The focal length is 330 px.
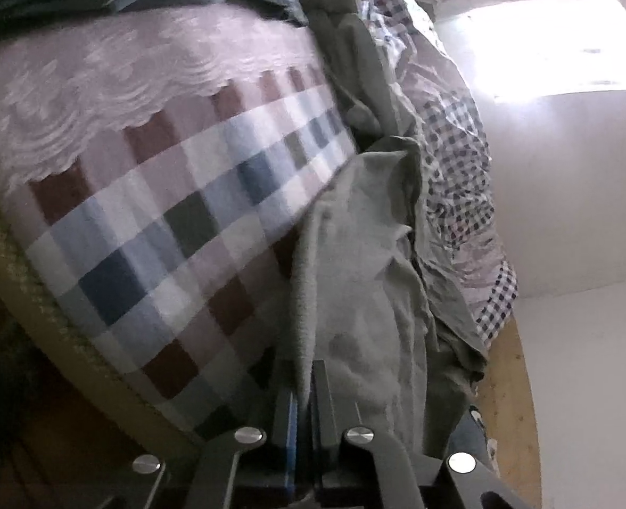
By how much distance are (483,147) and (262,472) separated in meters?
1.268

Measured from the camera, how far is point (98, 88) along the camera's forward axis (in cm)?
10.9

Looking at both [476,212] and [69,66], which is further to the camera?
[476,212]

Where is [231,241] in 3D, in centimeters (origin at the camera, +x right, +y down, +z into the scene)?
(-4.3, -0.7, 17.1)

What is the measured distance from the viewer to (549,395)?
1142 millimetres

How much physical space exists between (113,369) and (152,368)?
0.020 meters

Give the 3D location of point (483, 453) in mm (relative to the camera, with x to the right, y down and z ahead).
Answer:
(582, 642, 838)

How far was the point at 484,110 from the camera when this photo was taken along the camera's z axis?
1.274 metres

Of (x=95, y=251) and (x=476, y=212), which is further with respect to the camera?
(x=476, y=212)

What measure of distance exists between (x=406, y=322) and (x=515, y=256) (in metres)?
1.631

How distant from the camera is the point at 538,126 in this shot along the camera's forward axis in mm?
1221

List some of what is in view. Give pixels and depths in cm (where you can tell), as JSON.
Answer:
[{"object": "bed", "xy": [157, 215], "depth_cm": 13.8}, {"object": "grey-green garment", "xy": [359, 247], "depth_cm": 27.9}, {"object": "window", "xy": [545, 24]}]

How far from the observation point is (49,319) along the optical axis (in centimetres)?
11.2

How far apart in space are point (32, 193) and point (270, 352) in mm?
157

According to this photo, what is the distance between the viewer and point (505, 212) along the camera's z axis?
150.2 centimetres

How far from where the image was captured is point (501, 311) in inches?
42.88

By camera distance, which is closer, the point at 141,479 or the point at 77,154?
the point at 141,479

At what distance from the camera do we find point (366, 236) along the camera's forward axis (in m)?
0.293
